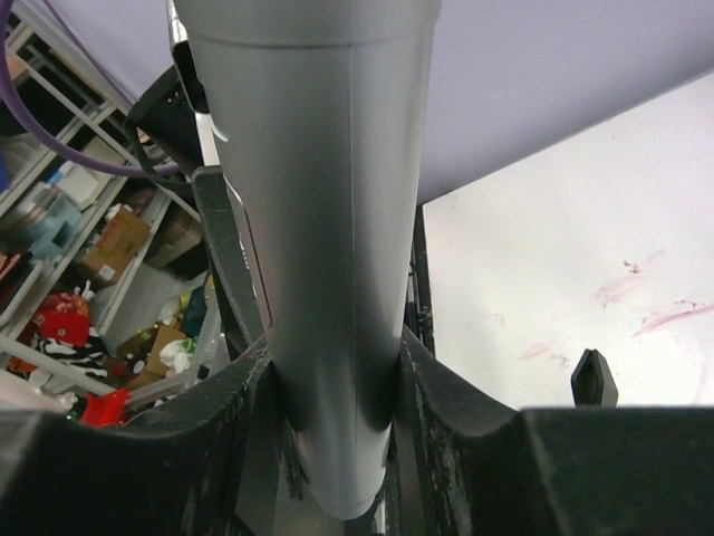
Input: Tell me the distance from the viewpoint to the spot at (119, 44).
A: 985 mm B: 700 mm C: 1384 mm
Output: B
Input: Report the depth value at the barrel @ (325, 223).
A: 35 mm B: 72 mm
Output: B
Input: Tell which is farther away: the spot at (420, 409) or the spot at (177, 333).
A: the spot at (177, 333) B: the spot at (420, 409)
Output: A
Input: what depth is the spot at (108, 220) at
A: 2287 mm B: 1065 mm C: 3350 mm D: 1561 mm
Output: A
